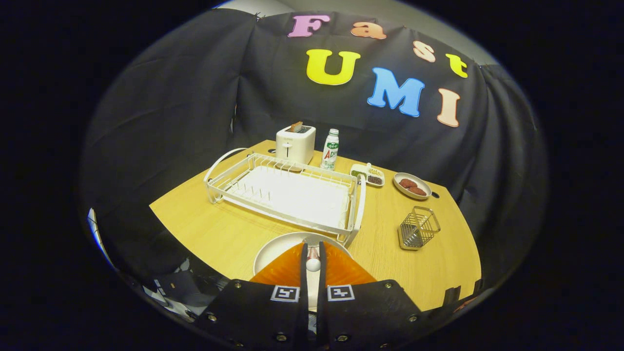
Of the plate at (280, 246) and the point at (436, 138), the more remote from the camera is the point at (436, 138).
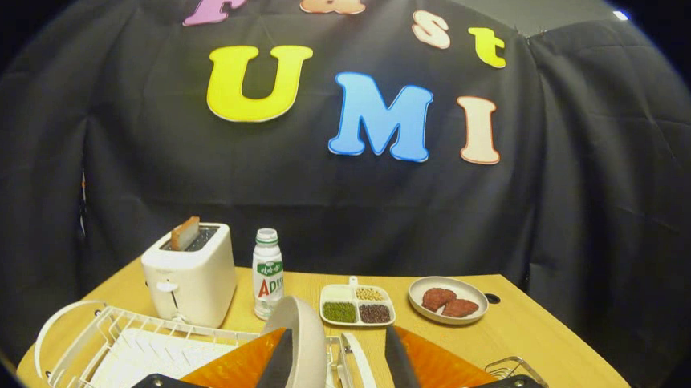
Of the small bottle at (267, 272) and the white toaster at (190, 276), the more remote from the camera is the small bottle.
